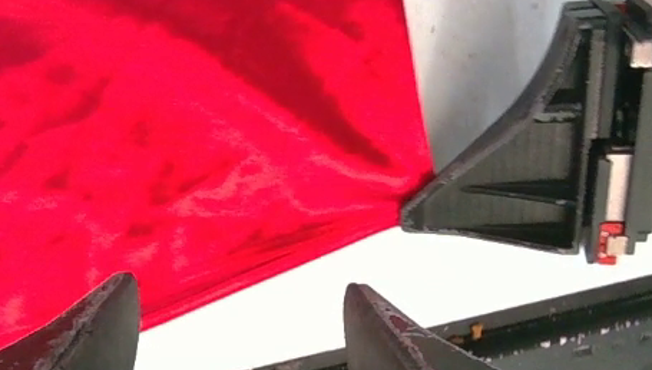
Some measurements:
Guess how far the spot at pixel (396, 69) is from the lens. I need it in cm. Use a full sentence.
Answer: Along the camera's viewing axis, the spot at pixel (396, 69) is 30.6 centimetres out.
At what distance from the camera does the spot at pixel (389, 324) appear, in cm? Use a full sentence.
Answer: Along the camera's viewing axis, the spot at pixel (389, 324) is 11.3 centimetres out.
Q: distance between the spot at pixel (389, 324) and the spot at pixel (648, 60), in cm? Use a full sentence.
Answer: distance from the spot at pixel (389, 324) to the spot at pixel (648, 60) is roughly 16.9 centimetres
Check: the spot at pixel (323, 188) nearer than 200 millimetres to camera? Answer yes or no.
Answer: no
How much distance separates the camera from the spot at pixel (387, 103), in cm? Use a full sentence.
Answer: Looking through the camera, the spot at pixel (387, 103) is about 30.7 centimetres away.
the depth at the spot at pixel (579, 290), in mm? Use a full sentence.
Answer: The spot at pixel (579, 290) appears at a camera distance of 395 millimetres.
